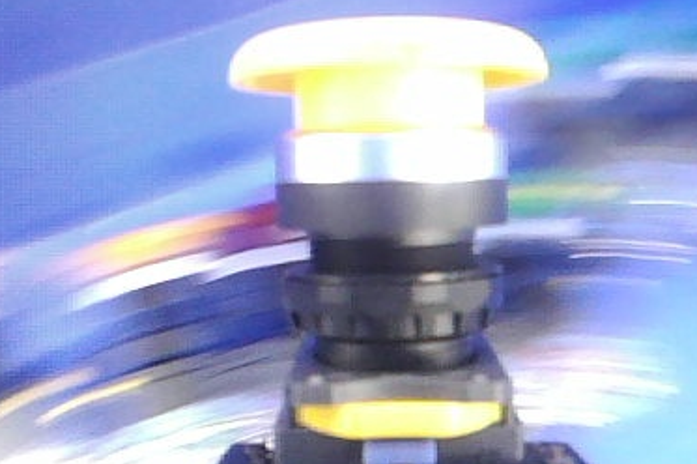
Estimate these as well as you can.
> The yellow cap @ (361, 75), length end to end? In millimetres, please. Leave out the unit.
39
> Can you tell how far the yellow cap @ (361, 75) is from the camera? In millimetres, please. Leave out the unit.
104
> gripper aperture needed for the yellow cap @ (361, 75)? In millimetres, please. Leave out the unit.
12
